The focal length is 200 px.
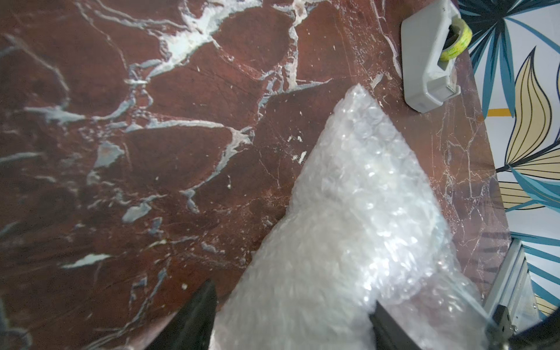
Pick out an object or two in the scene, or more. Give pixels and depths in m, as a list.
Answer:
- grey tape dispenser [430, 60]: 0.237 m

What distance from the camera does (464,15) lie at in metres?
0.438

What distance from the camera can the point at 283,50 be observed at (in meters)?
0.167

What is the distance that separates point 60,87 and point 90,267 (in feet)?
0.276

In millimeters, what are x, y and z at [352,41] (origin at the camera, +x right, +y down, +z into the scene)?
(81, -137, 215)

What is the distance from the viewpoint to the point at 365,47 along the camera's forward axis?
0.227 m

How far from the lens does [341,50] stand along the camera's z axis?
204 millimetres

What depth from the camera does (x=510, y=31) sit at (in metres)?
0.396

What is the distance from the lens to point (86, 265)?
0.095 meters

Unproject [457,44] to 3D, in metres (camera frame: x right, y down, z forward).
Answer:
(0.211, -0.144, 0.231)

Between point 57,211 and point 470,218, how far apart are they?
0.496 m

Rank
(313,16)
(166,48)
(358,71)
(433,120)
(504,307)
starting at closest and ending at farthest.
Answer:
(166,48)
(313,16)
(358,71)
(433,120)
(504,307)

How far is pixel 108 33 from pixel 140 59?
1.8 cm

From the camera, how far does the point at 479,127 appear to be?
1.324ft

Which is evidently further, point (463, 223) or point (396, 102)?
point (463, 223)

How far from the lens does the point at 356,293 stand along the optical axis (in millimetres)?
63

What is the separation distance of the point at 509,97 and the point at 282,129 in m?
0.571

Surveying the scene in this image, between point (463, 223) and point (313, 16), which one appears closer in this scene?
point (313, 16)
